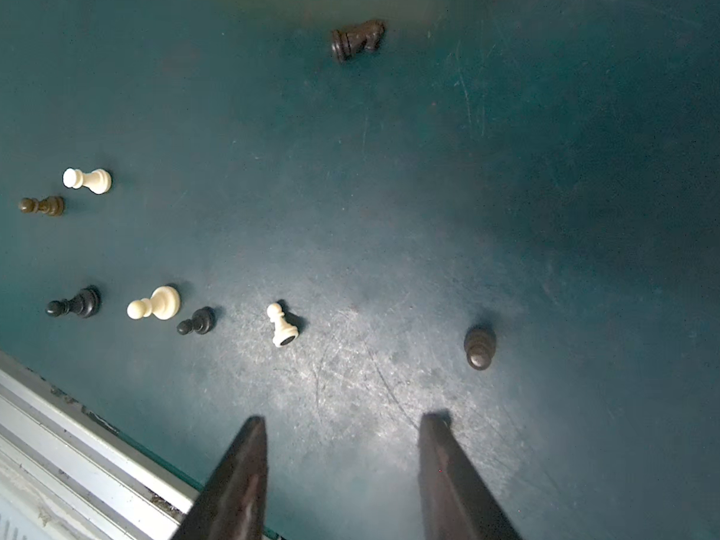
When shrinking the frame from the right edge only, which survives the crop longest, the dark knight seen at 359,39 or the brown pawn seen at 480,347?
The dark knight.
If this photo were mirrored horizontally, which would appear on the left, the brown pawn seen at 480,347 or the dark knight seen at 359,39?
The brown pawn.
